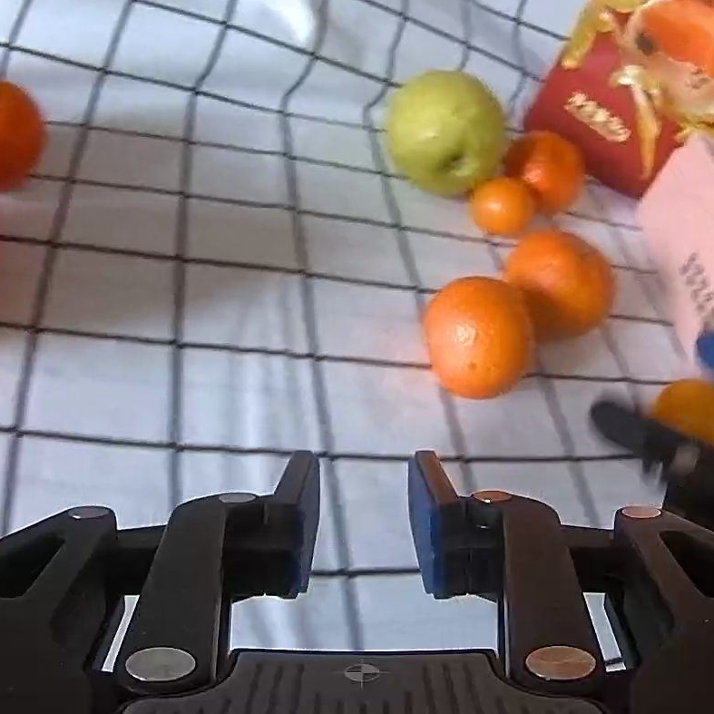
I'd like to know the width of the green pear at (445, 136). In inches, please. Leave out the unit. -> 2.2
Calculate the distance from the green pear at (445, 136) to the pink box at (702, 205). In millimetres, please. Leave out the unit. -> 146
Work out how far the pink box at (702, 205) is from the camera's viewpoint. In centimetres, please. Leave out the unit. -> 32.1
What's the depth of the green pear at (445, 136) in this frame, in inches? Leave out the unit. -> 11.5
